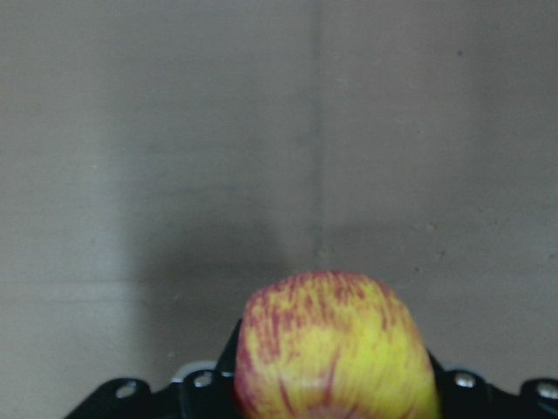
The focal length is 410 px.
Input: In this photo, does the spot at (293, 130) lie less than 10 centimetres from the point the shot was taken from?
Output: No.
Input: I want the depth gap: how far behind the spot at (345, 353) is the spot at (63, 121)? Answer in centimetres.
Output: About 9.0 centimetres.
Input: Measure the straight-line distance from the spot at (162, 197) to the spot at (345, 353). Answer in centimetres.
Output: About 12.7 centimetres.
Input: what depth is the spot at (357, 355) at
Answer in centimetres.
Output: About 10.6 centimetres.
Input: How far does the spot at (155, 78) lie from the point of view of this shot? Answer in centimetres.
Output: About 19.0 centimetres.
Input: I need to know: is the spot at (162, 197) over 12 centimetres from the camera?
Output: Yes.
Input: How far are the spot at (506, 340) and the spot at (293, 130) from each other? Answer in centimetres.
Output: About 14.5 centimetres.
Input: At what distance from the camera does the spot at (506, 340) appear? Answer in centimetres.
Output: About 19.8 centimetres.
